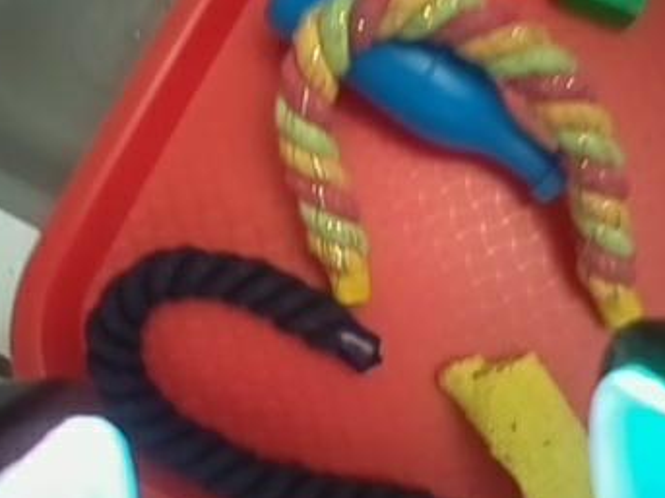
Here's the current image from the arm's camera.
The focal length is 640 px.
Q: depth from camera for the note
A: not in the image
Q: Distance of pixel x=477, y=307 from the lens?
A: approximately 209 millimeters
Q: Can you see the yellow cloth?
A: yep
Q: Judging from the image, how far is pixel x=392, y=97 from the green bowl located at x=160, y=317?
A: not in view
